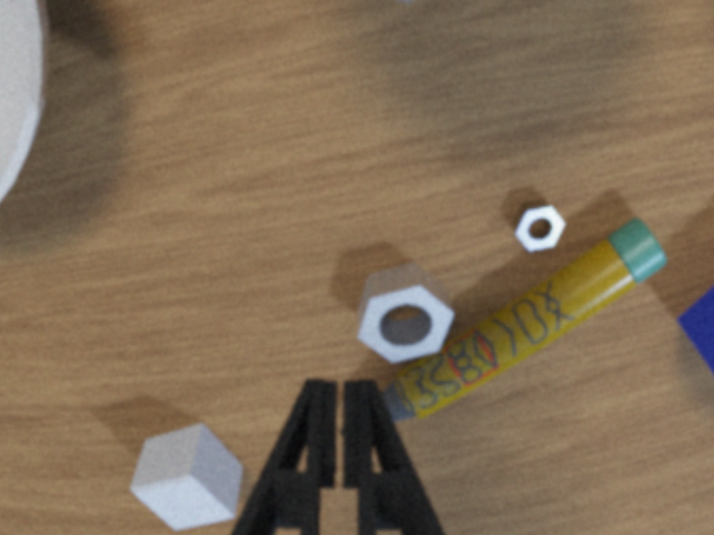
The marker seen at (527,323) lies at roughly 0.18 meters from the camera.
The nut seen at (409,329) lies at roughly 0.19 meters from the camera.
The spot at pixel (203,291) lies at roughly 0.19 meters from the camera.
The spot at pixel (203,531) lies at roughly 0.27 meters from the camera.
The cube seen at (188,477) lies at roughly 0.20 meters from the camera.
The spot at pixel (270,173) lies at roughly 0.17 meters from the camera.
